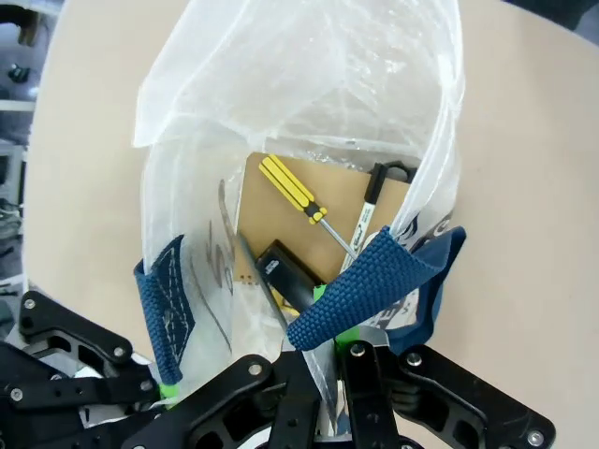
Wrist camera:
Which object, the point at (417, 73) or the point at (103, 153), has more distance to the camera?
The farther one is the point at (103, 153).

Based on this photo, what's the distance between the point at (34, 97) and the point at (385, 409)?
Best guess: 2266 mm.

Is the distance from the camera to the point at (223, 420) smaller than the distance from the camera to the point at (34, 97)? True or false?
true

